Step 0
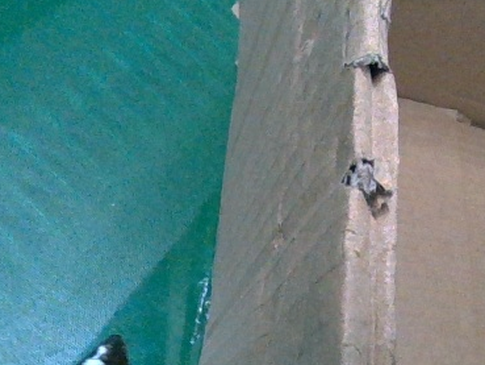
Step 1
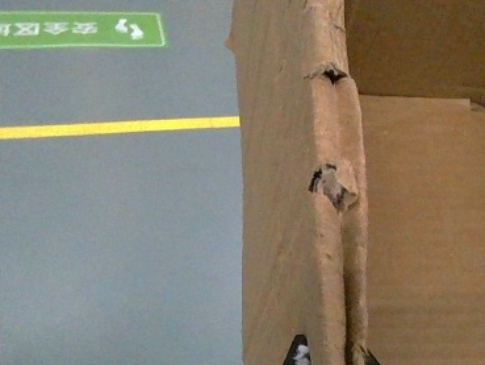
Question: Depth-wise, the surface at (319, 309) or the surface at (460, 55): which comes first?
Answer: The surface at (319, 309) sits closer.

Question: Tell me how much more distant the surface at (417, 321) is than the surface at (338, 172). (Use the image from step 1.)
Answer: Depth difference is 18.6 cm.

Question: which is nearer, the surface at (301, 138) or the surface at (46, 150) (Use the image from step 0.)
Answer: I'd say the surface at (301, 138).

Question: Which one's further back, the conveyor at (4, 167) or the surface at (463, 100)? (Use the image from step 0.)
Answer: The surface at (463, 100) is further.

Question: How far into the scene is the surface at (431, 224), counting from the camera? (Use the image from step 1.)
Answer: Looks like 30.4 cm.

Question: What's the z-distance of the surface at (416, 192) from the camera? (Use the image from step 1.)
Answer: The surface at (416, 192) sits about 31.4 cm away.

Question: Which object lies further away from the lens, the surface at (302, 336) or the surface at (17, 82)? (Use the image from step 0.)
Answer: The farther one is the surface at (17, 82).

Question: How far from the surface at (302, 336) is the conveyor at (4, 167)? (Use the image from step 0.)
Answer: approx 23.5 cm

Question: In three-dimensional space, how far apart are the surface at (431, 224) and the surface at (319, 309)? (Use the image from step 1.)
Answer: My estimate is 25.0 cm.

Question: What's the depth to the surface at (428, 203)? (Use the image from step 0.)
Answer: Somewhere near 31.8 cm.

